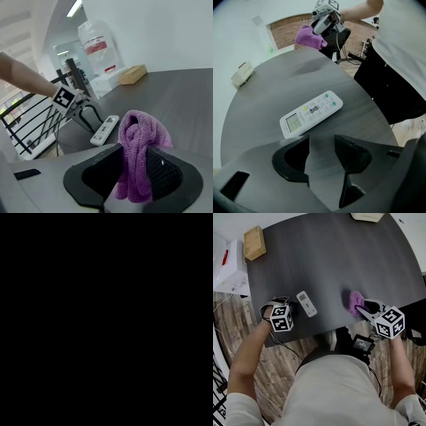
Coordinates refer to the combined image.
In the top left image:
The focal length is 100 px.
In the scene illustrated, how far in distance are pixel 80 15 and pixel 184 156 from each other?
15.552 ft

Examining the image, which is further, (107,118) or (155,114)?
(107,118)

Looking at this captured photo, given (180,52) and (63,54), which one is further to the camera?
(63,54)

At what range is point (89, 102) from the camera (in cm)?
37.2

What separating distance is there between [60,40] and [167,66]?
15.042ft

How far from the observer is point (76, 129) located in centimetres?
46.3

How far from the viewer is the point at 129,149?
9.9 cm

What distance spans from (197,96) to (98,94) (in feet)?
2.615

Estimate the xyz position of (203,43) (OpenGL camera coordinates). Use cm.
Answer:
(54.3, 37.0, -31.3)

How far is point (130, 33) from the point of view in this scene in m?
0.641

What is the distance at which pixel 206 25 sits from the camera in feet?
0.801

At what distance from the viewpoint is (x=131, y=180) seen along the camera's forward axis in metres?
0.095

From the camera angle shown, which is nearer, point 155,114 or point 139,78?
point 155,114

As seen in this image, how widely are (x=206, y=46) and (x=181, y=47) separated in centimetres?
16.4

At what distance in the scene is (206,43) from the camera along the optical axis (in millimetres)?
303

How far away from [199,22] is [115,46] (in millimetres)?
704

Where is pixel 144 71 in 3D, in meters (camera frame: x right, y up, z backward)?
(0.297, 0.285, -0.717)

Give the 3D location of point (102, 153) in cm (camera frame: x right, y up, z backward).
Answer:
(-0.5, -4.3, -8.8)

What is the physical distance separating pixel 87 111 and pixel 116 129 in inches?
11.04

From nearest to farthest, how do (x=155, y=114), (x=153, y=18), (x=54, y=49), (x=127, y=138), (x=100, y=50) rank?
(x=127, y=138), (x=155, y=114), (x=153, y=18), (x=100, y=50), (x=54, y=49)

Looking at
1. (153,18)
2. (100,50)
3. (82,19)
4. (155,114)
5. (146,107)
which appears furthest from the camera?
(82,19)

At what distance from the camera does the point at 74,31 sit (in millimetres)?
3647

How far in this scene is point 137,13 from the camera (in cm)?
49.7
